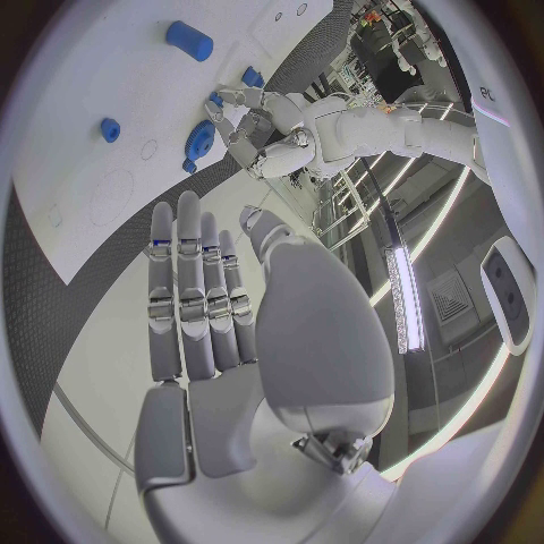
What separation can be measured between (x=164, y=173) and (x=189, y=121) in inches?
3.12

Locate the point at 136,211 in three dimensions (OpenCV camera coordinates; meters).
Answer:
(-0.208, -0.077, 0.186)

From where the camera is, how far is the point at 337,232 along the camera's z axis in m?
2.571

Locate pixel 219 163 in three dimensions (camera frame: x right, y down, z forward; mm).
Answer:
(-137, -251, 391)

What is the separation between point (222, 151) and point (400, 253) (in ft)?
2.454

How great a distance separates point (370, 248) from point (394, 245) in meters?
2.085

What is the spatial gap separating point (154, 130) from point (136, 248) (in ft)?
0.708

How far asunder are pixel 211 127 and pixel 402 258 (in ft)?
2.492

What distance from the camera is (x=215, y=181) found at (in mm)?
485

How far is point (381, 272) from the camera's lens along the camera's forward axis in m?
1.951

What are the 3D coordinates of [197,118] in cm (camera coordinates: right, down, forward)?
(-10.3, -18.3, 17.1)

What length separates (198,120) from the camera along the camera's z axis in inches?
6.98

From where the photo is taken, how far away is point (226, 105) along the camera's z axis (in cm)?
19.8

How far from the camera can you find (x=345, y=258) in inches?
92.75

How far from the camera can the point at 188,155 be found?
203mm

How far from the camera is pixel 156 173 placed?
18.0 cm

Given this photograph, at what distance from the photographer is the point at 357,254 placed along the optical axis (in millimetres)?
2416
